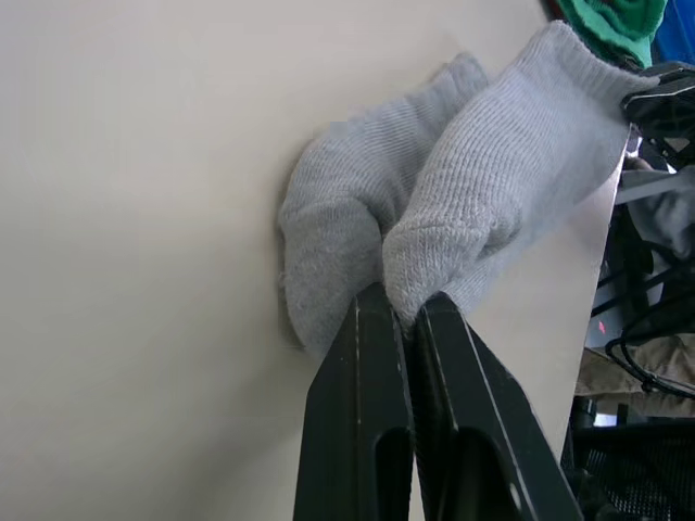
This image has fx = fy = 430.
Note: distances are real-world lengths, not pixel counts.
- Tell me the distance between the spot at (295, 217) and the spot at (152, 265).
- 33 mm
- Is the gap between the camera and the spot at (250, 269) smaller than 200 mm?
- yes
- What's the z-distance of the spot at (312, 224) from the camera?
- 99 mm
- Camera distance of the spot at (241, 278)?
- 103 mm
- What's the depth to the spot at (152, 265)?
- 88 mm
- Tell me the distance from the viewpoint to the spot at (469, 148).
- 104 mm
